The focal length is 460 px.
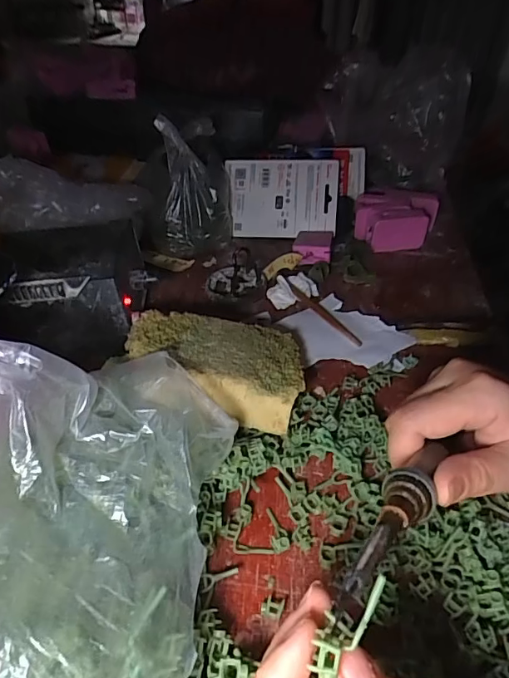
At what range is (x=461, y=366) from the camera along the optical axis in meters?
0.26

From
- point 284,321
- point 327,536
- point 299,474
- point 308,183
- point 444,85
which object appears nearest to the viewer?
point 327,536

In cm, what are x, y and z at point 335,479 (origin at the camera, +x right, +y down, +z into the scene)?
(6.0, 10.4, 34.4)

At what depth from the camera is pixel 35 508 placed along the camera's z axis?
0.759 feet

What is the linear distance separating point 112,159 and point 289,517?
588 millimetres

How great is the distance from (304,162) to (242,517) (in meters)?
0.49

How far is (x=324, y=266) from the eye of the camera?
559 millimetres

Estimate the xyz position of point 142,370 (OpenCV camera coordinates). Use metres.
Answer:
(-0.077, 0.021, 0.318)

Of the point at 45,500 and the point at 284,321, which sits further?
the point at 284,321

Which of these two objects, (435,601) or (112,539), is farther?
(435,601)

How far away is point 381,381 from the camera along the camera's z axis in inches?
16.52

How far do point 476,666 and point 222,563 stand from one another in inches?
5.95

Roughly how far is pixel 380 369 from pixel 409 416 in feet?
0.68

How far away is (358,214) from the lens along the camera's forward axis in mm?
637

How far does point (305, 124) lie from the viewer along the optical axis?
0.77 m

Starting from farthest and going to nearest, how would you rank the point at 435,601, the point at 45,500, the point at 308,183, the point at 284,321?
the point at 308,183 → the point at 284,321 → the point at 435,601 → the point at 45,500

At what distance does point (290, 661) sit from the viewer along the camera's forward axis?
15.9 cm

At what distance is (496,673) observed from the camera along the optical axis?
0.794ft

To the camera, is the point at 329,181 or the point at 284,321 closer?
the point at 284,321

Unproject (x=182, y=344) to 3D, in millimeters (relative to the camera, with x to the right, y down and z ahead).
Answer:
(-57, 4, 369)

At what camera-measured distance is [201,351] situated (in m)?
0.36

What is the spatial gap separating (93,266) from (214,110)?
1.172 ft

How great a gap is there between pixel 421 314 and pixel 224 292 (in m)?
0.22
